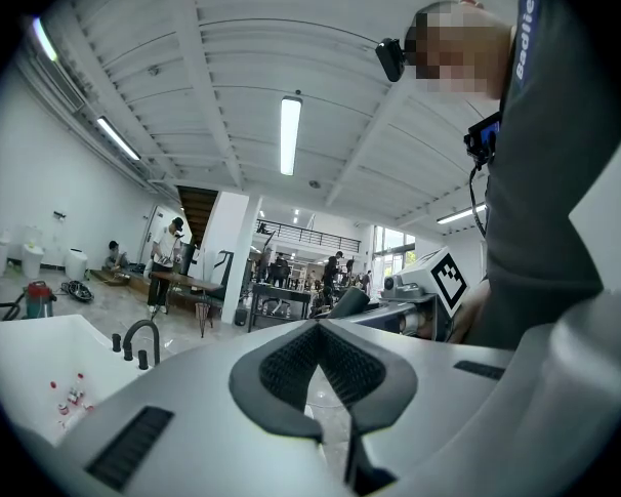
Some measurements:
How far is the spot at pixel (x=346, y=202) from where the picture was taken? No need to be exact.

It's about 138 in away.

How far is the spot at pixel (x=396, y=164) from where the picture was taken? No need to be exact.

It's about 78 in away.

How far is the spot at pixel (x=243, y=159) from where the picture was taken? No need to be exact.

It's about 98 in away.

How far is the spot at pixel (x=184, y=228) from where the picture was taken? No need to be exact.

It's about 182 in away.

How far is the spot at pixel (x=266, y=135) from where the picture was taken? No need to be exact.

It's about 75 in away.

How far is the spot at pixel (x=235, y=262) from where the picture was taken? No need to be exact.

It's about 116 in away.

